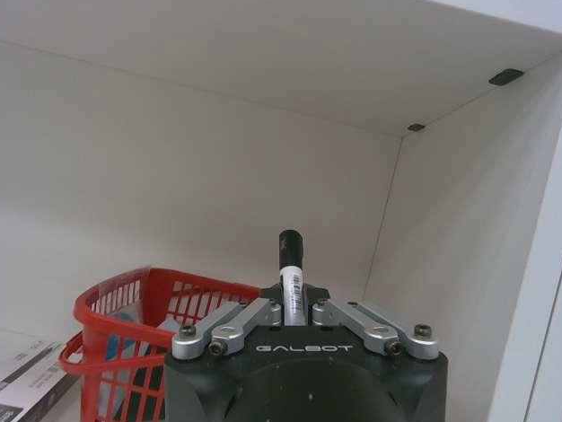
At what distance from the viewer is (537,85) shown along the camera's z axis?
0.203 meters

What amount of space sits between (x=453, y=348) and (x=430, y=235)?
99 mm

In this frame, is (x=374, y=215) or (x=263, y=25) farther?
(x=374, y=215)

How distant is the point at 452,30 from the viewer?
193 mm

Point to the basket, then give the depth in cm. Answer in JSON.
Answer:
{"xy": [127, 329], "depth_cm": 22.2}

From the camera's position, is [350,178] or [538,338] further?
[350,178]

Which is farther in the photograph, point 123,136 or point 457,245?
point 123,136

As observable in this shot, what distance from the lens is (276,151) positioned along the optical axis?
0.409 meters

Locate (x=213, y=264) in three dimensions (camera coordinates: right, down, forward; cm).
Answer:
(-7.9, 6.3, 40.8)

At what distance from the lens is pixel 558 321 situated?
0.573ft

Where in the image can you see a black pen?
(290, 257)

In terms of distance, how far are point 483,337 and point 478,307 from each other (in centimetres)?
1.7

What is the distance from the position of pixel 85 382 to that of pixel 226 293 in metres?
0.177

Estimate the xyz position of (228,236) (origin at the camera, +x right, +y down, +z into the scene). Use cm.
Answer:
(-6.1, 3.0, 40.9)

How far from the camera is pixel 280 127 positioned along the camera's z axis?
40.9cm

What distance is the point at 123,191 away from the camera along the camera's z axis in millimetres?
404

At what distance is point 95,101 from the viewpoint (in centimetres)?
40.1

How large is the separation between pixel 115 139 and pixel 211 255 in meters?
0.175

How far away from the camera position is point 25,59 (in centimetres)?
39.7
